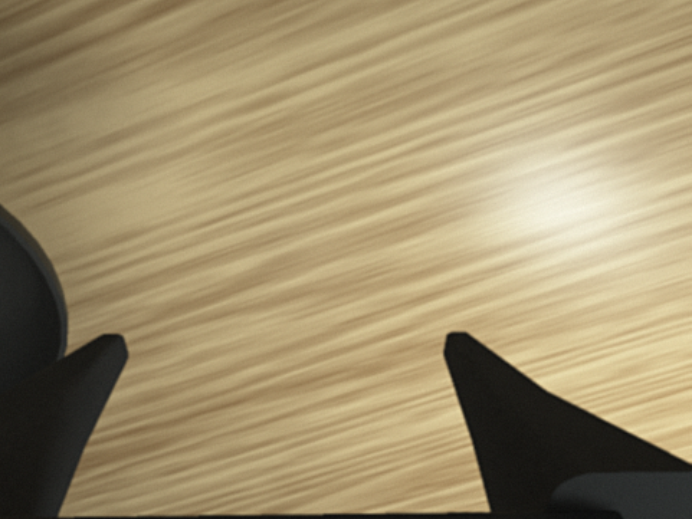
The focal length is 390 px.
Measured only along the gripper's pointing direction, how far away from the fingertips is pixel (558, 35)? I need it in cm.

11cm

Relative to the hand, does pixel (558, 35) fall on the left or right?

right

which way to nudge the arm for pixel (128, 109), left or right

left

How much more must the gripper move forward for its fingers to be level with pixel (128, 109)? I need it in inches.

4in

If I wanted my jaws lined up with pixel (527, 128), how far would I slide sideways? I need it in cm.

right by 12cm

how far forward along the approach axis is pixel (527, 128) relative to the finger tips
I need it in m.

0.11m

